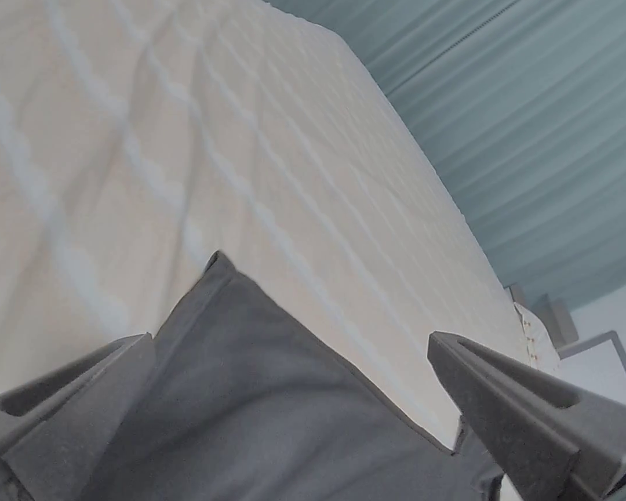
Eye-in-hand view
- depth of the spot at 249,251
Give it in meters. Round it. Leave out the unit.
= 0.23
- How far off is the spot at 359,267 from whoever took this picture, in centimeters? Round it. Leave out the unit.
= 35
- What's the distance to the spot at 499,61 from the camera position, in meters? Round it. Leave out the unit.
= 1.03
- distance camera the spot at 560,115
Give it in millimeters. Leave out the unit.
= 1068
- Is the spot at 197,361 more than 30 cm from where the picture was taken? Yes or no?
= No
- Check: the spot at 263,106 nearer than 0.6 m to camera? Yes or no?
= Yes
